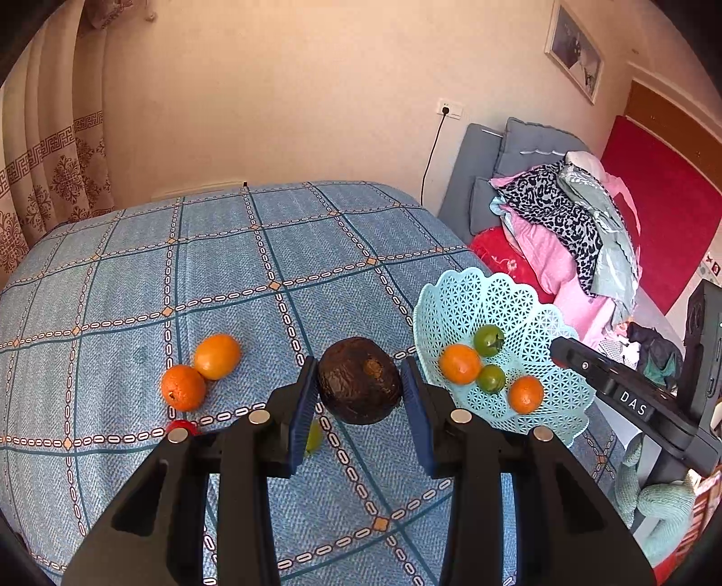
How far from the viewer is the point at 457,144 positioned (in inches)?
51.10

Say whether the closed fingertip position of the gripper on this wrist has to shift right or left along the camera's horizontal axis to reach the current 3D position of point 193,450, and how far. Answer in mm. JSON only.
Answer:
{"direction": "left", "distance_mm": 47}

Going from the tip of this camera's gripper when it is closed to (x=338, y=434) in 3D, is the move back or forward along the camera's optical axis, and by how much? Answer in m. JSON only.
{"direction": "forward", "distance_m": 0.072}

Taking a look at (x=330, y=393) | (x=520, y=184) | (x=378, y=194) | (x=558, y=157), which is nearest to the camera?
(x=330, y=393)

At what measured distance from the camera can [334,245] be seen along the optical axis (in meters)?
0.37

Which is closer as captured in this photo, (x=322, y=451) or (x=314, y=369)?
(x=314, y=369)

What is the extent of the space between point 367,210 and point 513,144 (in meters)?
1.27

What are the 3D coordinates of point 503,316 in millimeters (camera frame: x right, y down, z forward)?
(174, 25, 299)

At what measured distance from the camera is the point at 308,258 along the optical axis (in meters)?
0.34

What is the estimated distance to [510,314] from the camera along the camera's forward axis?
297 millimetres

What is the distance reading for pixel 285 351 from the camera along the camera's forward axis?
24.8cm

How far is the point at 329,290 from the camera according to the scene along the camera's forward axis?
312 mm

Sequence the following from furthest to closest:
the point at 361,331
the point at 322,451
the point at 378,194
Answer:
the point at 378,194, the point at 361,331, the point at 322,451

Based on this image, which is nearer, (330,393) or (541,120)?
(330,393)

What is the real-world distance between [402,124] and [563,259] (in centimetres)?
95.3

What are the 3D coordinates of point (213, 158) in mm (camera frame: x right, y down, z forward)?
(-557, -530, 872)

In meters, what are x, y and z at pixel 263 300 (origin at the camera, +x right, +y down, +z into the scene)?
(-0.100, 0.005, 0.282)

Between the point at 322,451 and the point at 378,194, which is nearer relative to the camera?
the point at 322,451

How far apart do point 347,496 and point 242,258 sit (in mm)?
282

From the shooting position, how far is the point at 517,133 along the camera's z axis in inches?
43.65

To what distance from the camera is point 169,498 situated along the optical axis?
40 millimetres

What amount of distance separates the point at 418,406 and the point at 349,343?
1.77 inches

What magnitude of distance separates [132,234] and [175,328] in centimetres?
21.6

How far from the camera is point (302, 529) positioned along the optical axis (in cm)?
14.2

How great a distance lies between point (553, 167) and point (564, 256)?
0.64m

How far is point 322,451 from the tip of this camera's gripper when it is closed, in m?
0.11

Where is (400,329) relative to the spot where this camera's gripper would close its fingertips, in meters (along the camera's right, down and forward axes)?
(0.046, 0.001, 0.160)
